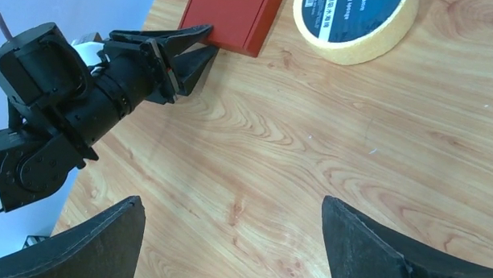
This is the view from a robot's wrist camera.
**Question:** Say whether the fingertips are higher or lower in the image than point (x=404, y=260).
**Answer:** higher

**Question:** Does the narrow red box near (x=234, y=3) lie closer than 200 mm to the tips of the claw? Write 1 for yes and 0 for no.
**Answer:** 0

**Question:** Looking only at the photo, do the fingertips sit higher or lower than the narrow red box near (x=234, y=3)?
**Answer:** lower

